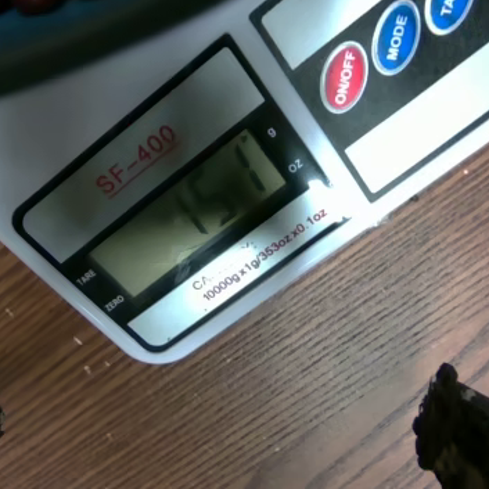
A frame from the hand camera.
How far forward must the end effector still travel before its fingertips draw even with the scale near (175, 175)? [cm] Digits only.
3.5
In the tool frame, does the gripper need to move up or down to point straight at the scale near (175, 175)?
up
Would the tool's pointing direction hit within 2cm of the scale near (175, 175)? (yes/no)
no
